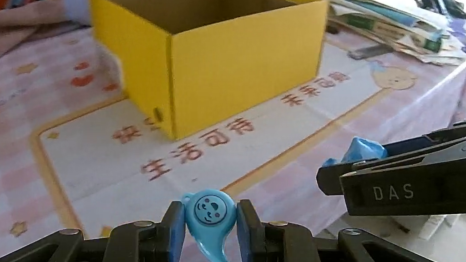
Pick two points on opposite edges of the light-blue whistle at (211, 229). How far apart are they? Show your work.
True size ≈ 1.6 cm
Edges: (190, 234), (233, 225)
Size in the image = sqrt((233 - 190)^2 + (234 - 225)^2) = 44 px
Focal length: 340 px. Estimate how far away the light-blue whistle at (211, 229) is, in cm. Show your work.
Distance = focal length * true size / size in the image = 340 * 1.6 / 44 = 12.4 cm
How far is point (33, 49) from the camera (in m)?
0.54
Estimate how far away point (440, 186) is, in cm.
9.6
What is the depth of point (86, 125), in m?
0.37
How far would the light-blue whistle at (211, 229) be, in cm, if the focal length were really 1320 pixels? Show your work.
Distance = focal length * true size / size in the image = 1320 * 1.6 / 44 = 48.0 cm
